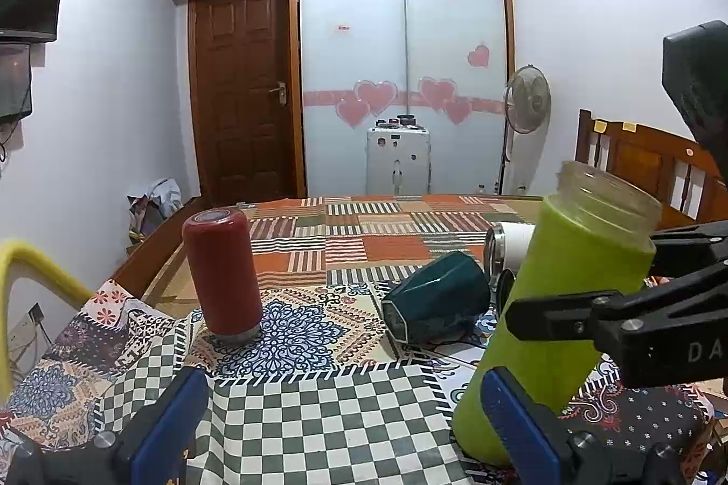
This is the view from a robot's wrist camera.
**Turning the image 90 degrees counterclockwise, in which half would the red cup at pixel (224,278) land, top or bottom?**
bottom

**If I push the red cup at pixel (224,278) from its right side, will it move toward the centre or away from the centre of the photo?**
away from the centre

